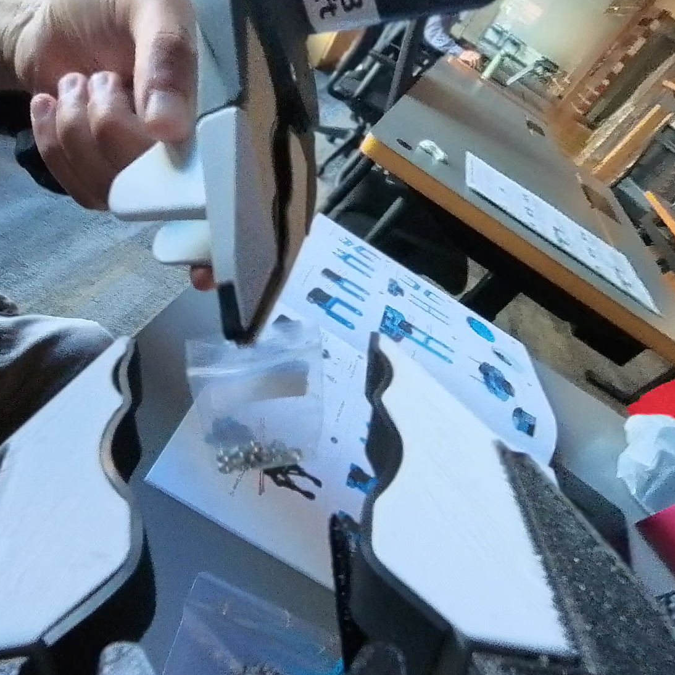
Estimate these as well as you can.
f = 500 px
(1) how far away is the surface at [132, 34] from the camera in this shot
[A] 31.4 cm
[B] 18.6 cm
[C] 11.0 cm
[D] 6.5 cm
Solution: [B]
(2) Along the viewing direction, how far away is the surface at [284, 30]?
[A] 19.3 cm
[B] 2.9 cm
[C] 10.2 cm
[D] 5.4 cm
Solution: [A]
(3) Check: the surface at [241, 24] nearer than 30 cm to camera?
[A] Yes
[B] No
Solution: [A]
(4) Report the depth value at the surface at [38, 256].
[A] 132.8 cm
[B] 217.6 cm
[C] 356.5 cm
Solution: [A]
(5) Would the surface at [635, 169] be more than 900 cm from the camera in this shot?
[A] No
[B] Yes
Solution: [A]
